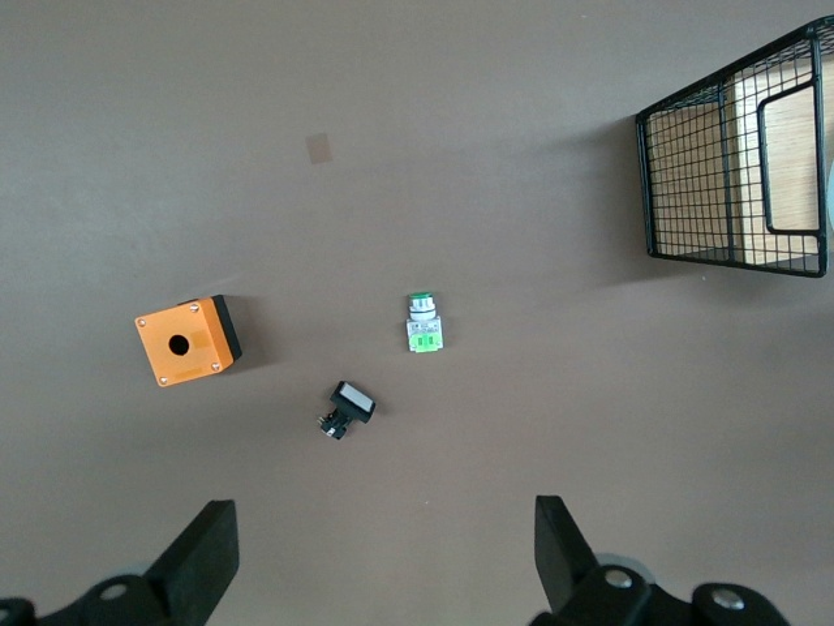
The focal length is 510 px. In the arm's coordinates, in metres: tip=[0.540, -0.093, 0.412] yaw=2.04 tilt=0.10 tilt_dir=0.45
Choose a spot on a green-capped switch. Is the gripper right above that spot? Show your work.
Green-capped switch: pixel (424, 326)
Spot straight below the gripper: (412, 306)
Gap right in the image: about 0.012 m
Gap up in the image: about -0.022 m
Image right, in the arm's axes = (cos(yaw), sin(yaw)) = (cos(2.04), sin(2.04)) = (-0.452, 0.892)
Image up, in the arm's axes = (-sin(yaw), cos(yaw)) = (-0.892, -0.452)
Move = gap right * image right + gap up * image up = 0.012 * (-0.452, 0.892) + (-0.022) * (-0.892, -0.452) = (0.014, 0.021) m
New position = tip + move = (0.540, -0.093) + (0.014, 0.021) = (0.554, -0.072) m
Distance to move = sqrt(0.014^2 + 0.021^2) = 0.025 m
Lined up (within 0.02 m)? 0.025 >= 0.02, so no
